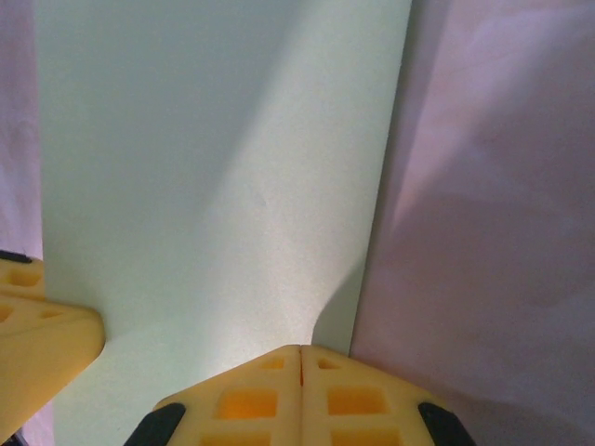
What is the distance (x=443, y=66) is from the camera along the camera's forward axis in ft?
0.199

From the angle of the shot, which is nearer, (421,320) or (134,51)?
(421,320)

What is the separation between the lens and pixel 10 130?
7.16 inches

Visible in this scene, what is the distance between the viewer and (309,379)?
0.238ft

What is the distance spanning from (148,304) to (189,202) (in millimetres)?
37

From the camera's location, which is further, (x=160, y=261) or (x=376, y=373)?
(x=160, y=261)

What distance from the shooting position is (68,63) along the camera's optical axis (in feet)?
0.368

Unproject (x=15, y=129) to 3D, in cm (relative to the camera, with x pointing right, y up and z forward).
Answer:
(-13.9, 4.8, 17.8)

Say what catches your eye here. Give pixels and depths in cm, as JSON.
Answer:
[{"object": "sheet", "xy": [215, 167], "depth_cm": 9.5}]

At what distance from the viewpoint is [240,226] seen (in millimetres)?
96

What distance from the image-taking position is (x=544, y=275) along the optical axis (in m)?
0.058

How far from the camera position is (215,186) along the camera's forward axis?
96 millimetres

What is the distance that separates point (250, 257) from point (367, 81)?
0.052 meters

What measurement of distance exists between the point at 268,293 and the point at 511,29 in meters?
0.075

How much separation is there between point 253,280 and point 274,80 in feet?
0.164

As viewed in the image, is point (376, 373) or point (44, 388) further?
point (44, 388)

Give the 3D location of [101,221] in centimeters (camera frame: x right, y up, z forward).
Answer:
(-6.1, 0.2, 11.4)

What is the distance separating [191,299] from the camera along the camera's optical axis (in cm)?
10.8
